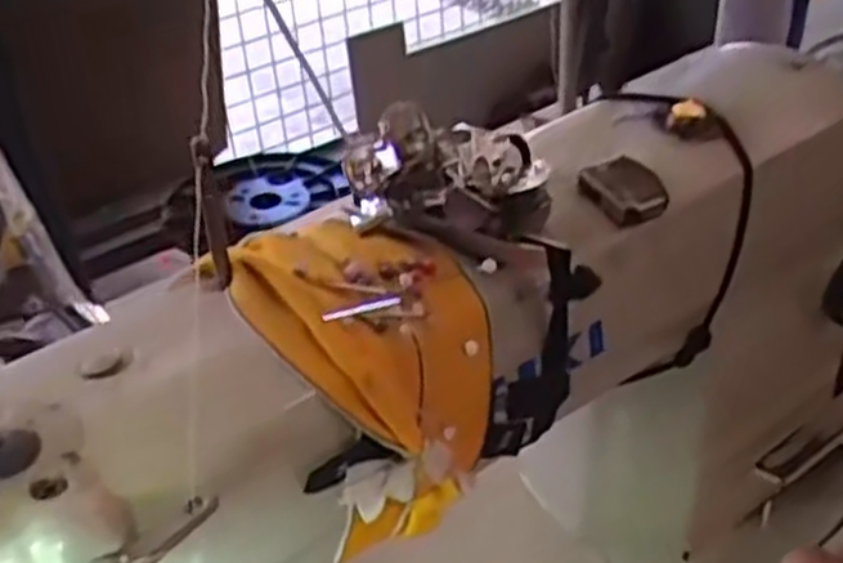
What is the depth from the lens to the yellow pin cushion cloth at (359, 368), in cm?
29.5
